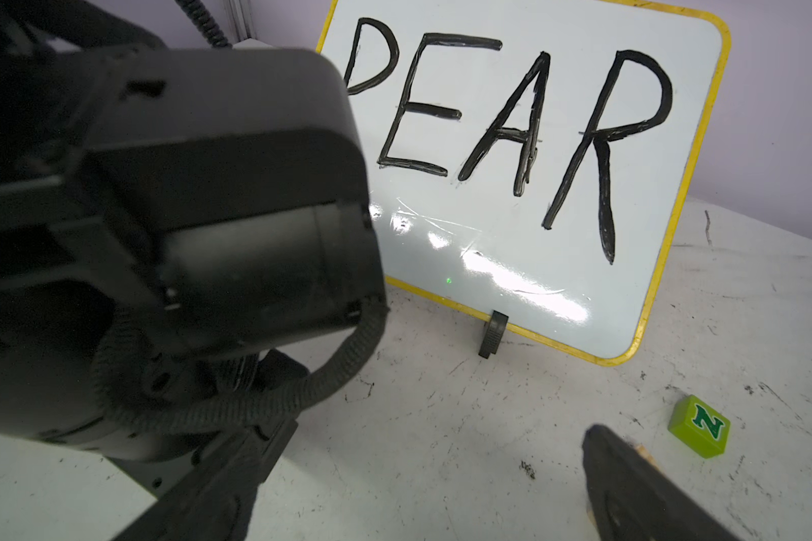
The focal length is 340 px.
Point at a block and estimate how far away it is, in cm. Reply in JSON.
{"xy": [698, 425], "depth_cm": 25.9}
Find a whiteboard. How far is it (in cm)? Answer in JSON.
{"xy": [509, 230], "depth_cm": 29.3}
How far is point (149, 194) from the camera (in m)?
0.06
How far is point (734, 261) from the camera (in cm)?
40.7
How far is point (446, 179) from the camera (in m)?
0.31
